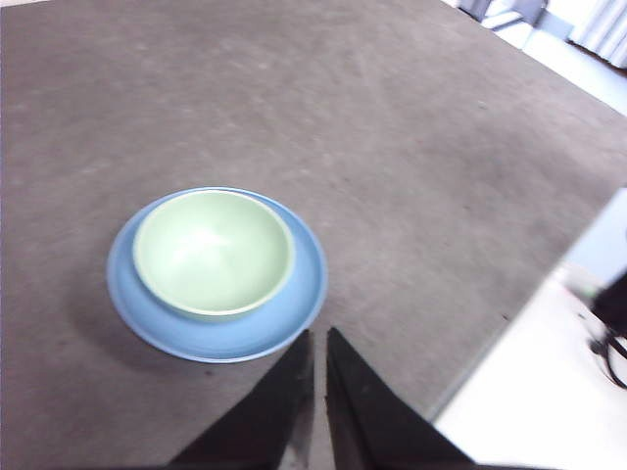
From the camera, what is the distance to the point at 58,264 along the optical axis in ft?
1.36

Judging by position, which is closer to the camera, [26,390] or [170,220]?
[26,390]

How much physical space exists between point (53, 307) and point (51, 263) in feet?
0.16

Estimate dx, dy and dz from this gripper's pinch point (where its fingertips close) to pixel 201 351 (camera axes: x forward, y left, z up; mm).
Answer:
(265, 105, -71)

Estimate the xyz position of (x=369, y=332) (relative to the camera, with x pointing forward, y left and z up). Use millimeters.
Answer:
(442, -49, -96)

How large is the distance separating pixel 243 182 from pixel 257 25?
1.238 feet

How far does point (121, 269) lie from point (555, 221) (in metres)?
0.55

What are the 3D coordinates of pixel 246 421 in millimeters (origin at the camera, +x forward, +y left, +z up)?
(78, 13, -32)

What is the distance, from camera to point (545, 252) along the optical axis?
57.1cm

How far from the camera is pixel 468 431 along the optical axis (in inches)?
15.82

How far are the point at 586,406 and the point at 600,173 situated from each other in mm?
423

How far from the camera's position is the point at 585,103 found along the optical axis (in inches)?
33.58

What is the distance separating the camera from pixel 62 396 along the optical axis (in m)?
0.35

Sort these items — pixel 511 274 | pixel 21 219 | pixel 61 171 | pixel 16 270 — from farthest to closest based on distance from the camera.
pixel 511 274, pixel 61 171, pixel 21 219, pixel 16 270

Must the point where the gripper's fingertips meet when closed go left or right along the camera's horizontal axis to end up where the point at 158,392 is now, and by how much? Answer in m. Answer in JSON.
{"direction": "left", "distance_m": 0.134}

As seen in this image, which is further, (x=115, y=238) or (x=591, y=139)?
(x=591, y=139)

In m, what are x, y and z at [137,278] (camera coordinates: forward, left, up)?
(0.408, 0.168, -0.039)

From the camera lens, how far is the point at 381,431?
74 mm

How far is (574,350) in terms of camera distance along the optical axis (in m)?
0.48

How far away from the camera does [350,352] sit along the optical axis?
0.11 meters

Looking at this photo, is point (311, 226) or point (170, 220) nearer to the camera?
point (170, 220)

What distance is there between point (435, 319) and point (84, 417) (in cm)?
33.1

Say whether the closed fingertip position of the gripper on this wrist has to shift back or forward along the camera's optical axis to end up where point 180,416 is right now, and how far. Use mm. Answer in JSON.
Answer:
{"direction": "forward", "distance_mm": 234}

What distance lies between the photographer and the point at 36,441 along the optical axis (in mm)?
326

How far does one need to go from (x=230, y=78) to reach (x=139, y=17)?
19.4cm

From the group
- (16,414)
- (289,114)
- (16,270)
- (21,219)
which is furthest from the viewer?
(289,114)

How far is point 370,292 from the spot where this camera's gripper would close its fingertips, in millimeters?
355
